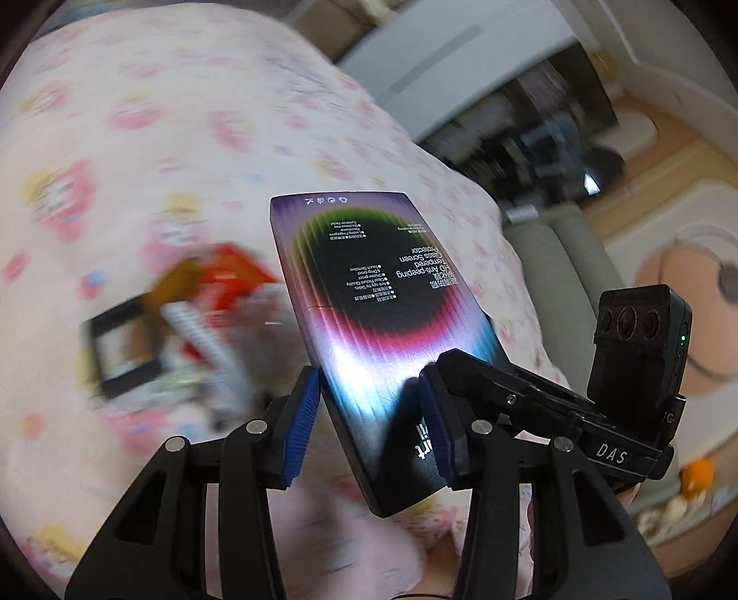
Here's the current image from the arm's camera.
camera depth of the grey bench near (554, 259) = 1.189 m.
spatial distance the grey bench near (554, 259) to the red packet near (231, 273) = 1.438 m.
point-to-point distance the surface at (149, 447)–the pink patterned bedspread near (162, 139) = 0.330 m.
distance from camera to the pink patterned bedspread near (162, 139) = 0.233 m.
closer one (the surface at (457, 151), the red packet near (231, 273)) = The red packet near (231, 273).
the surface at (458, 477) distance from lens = 0.060 m.
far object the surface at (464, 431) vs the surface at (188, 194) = The surface at (188, 194).
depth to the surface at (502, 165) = 1.783 m.
